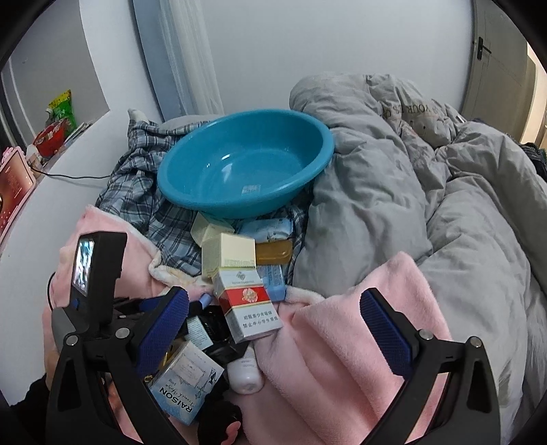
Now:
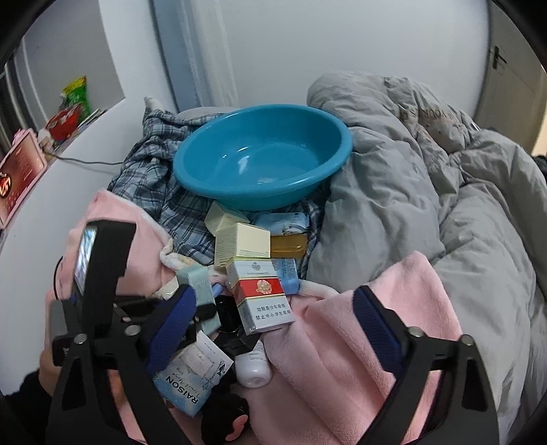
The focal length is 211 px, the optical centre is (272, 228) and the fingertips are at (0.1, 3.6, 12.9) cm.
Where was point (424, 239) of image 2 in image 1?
[409, 238]
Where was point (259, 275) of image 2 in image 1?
[244, 283]
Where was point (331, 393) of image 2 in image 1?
[317, 398]
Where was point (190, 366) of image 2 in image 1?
[181, 376]
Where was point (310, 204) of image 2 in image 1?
[294, 209]
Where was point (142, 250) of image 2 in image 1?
[132, 263]
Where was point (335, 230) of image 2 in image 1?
[318, 235]
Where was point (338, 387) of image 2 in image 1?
[324, 393]
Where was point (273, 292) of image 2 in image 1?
[259, 300]
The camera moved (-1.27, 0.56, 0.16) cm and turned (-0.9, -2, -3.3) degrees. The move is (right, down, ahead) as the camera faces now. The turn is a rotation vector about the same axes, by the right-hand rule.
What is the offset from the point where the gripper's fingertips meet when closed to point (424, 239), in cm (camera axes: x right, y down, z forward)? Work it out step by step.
In image 1: (409, 238)
Lens distortion: too large to triangulate
Depth by eye ≈ 21.0 cm
Right of the camera ≈ 18.7 cm
Down from the camera ≈ 1.3 cm
Offset = (right, down, depth) - fingertips = (18.7, 1.3, 21.0) - (0.1, 3.6, 12.9) = (18.6, -2.3, 8.1) cm
Would closing now pinch that exact spot? no
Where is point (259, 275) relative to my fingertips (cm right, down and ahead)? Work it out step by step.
In image 1: (244, 283)
Lens distortion: too large to triangulate
Depth by eye ≈ 23.7 cm
Right of the camera = (x - centre x) · depth / focal length = (259 - 272) · 23.7 / 211 = -1.5 cm
Down from the camera = (y - centre y) · depth / focal length = (275 - 228) · 23.7 / 211 = 5.3 cm
Offset = (right, down, depth) - fingertips = (-1.5, 5.3, 23.7) - (0.1, 3.6, 12.9) = (-1.6, 1.7, 10.8) cm
Would closing now pinch that exact spot? no
